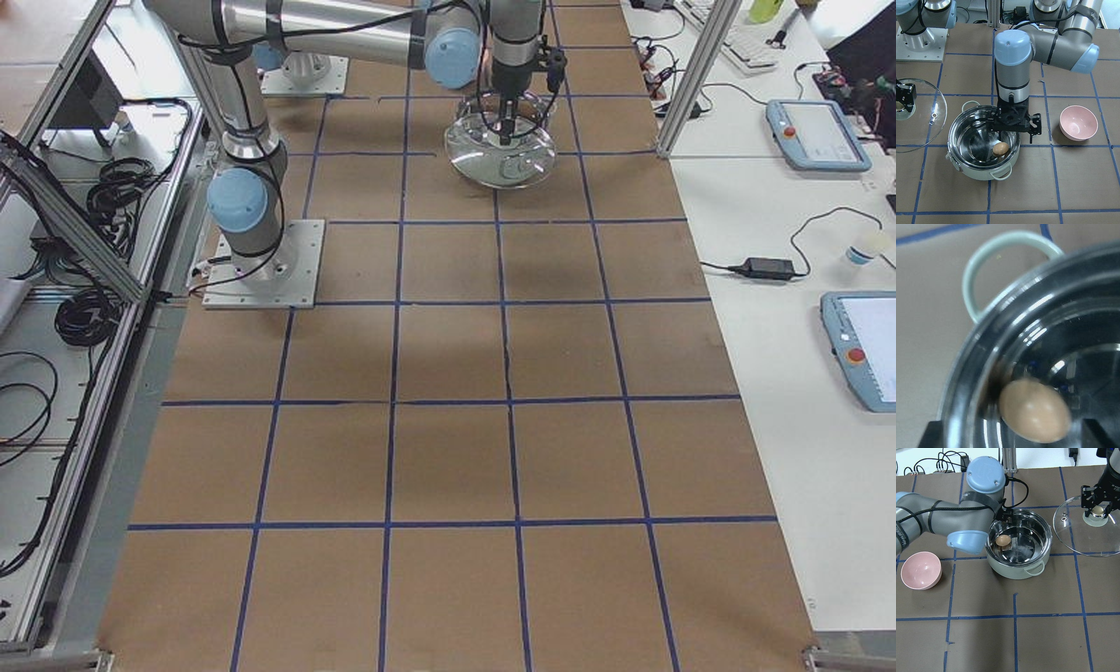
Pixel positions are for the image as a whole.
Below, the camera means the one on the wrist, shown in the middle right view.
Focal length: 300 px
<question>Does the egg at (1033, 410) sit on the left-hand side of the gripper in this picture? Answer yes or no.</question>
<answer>no</answer>
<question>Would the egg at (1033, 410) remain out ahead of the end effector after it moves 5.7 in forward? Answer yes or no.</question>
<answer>no</answer>
